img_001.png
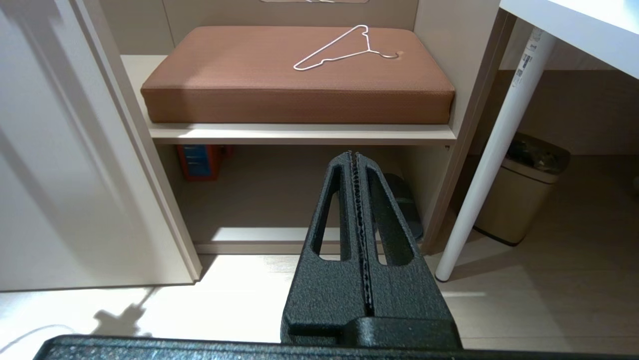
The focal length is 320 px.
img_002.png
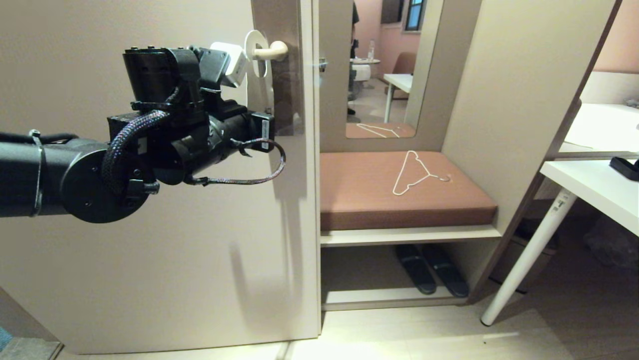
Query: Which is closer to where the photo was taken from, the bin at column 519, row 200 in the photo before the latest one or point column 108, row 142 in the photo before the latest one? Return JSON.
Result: {"result": "point column 108, row 142 in the photo before the latest one"}
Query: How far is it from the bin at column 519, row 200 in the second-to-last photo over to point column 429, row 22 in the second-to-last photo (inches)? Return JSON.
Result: {"result_in": 21.2}
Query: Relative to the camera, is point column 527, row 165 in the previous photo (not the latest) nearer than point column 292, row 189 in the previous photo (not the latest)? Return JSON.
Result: {"result": true}
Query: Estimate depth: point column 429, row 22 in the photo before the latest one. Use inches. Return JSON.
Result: {"result_in": 33.1}
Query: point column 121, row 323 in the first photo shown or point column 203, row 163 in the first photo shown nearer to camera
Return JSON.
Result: {"result": "point column 121, row 323 in the first photo shown"}
